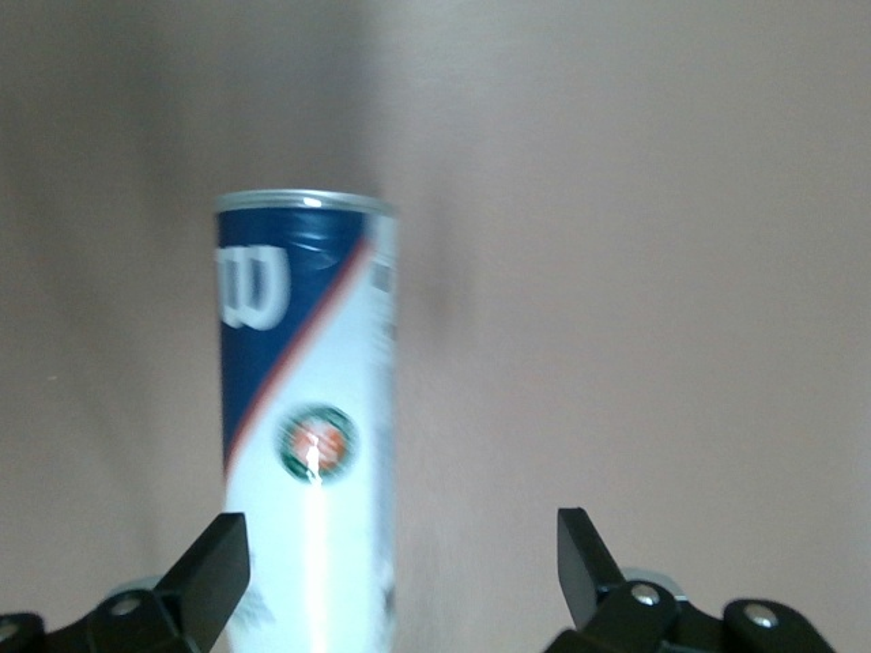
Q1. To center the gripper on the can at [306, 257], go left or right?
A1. left

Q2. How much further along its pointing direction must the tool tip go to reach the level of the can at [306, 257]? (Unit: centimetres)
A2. 1.5

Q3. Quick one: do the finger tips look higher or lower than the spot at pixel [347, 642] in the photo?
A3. higher

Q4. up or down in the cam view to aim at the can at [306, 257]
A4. up

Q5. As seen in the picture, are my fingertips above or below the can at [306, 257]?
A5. below

